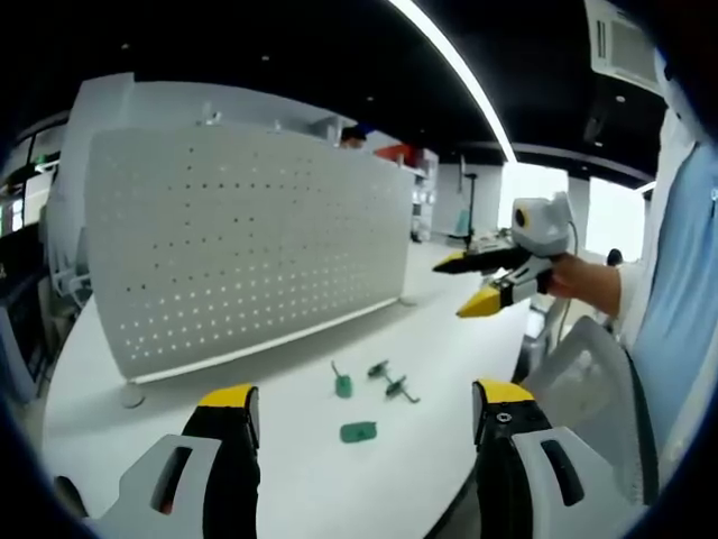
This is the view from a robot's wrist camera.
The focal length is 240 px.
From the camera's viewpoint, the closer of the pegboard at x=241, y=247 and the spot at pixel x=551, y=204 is the spot at pixel x=551, y=204.
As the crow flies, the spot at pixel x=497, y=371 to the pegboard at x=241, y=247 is 48.3 cm.
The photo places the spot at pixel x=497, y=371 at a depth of 35.9 cm.
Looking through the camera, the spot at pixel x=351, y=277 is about 52.8 cm away.
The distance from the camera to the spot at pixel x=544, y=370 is 24.7 cm.
